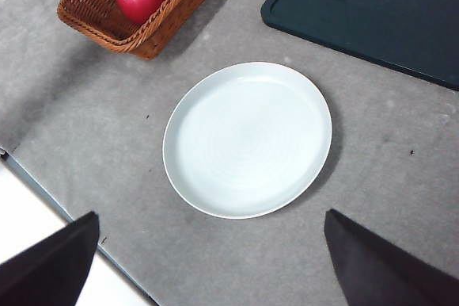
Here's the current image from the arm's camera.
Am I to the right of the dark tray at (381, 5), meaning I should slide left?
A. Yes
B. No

B.

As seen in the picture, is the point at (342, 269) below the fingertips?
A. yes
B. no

A.

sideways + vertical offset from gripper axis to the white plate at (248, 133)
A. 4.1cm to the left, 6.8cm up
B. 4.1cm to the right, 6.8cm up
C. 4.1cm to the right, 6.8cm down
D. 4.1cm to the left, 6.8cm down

C.

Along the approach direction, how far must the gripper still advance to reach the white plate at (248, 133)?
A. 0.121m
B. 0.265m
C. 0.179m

B.

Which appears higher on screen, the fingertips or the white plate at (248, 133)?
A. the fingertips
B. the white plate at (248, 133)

B.

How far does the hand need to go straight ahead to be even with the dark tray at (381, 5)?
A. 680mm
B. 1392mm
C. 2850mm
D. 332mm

D.

